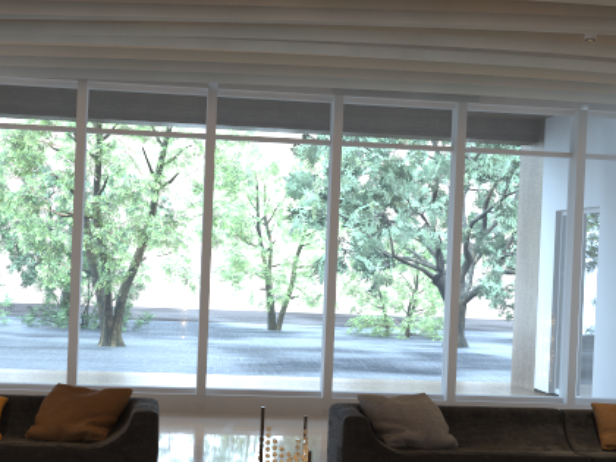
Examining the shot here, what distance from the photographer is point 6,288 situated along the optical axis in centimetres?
1402

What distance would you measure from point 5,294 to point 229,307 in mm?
2406

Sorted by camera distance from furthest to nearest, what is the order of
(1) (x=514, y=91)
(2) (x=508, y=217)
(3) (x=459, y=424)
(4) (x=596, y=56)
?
(2) (x=508, y=217), (1) (x=514, y=91), (4) (x=596, y=56), (3) (x=459, y=424)

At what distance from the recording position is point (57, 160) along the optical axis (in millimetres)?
14101

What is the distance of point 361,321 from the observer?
14436 millimetres

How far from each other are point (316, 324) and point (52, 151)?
3.42m

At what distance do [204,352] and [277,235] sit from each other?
152 cm

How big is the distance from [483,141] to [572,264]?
171 cm

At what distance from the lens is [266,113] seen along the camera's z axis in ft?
47.1

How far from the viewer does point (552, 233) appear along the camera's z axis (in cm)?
1470

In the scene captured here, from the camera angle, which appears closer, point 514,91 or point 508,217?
point 514,91

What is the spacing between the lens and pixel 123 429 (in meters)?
9.41

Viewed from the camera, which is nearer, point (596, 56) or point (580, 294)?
point (596, 56)

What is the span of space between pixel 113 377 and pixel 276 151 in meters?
3.04

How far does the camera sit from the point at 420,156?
47.7ft

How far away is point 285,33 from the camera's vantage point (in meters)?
10.7

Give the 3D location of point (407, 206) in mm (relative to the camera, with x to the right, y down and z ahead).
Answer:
(1107, -276, 14517)

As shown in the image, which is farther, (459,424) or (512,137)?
(512,137)

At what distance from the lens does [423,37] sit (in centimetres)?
1070

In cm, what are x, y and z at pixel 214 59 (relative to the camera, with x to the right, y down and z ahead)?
(-94, -173, 1326)

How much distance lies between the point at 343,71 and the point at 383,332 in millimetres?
2993

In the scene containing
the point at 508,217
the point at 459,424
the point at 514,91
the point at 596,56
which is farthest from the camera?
the point at 508,217

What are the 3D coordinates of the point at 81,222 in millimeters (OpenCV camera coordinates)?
(-2406, -90, 13895)
